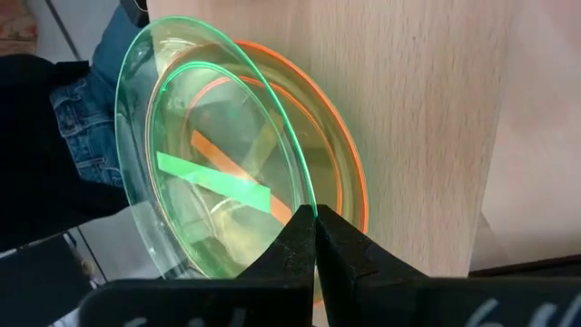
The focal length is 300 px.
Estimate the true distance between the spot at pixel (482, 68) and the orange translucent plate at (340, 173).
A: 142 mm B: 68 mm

B: 68 mm

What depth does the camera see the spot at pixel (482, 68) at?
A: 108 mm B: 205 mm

A: 108 mm

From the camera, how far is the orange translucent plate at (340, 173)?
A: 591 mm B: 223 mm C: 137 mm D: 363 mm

C: 137 mm

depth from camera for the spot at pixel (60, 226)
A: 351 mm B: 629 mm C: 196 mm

B: 629 mm

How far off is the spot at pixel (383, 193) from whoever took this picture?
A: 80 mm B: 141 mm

B: 141 mm

